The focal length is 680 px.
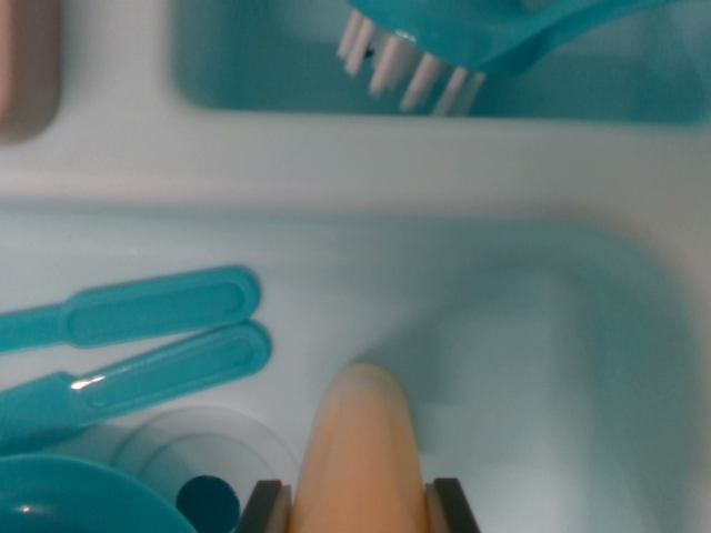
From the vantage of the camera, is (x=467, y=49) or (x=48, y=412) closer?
(x=467, y=49)

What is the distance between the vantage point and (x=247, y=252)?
0.580 ft

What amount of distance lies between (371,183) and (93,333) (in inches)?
4.03

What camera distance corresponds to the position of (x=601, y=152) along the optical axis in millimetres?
111

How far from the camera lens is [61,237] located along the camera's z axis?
178 millimetres

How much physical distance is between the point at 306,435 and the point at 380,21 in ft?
0.360

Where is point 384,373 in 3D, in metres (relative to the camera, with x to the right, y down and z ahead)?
(0.007, 0.026, 0.179)

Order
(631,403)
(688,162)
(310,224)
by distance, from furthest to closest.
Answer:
(310,224), (631,403), (688,162)

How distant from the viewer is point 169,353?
180mm

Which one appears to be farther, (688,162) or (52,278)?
(52,278)

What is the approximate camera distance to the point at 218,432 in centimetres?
18.4

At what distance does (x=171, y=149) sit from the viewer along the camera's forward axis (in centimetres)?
11.4

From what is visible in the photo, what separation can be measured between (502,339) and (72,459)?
0.115 metres

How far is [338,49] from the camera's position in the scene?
15.4 centimetres

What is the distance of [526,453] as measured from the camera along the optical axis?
0.596ft

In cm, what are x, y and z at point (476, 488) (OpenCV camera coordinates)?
(3.1, 5.8, 18.4)

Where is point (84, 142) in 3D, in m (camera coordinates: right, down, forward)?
(-0.046, -0.022, 0.114)

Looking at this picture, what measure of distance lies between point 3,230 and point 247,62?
8.3 centimetres

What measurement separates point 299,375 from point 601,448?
0.077m

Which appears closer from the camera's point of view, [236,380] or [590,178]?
[590,178]

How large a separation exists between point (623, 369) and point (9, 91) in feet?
0.427

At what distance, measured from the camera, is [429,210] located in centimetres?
11.6

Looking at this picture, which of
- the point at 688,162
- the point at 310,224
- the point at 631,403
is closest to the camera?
the point at 688,162
